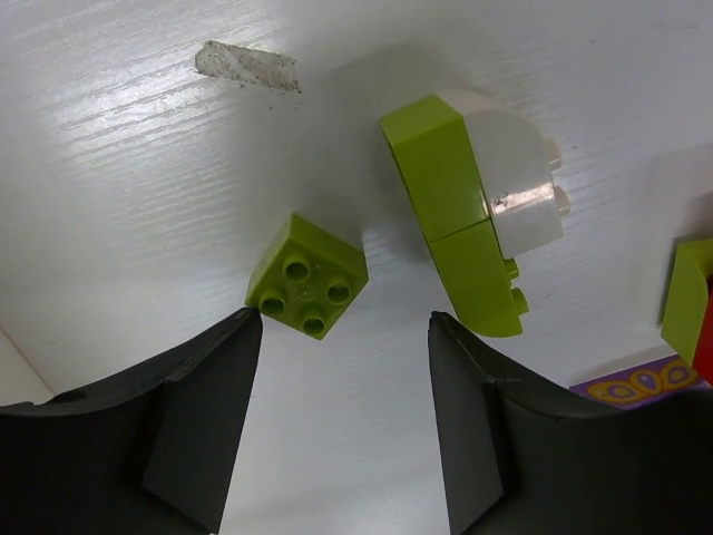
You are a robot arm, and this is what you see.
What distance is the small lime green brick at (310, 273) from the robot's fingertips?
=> Roughly 2.0 centimeters.
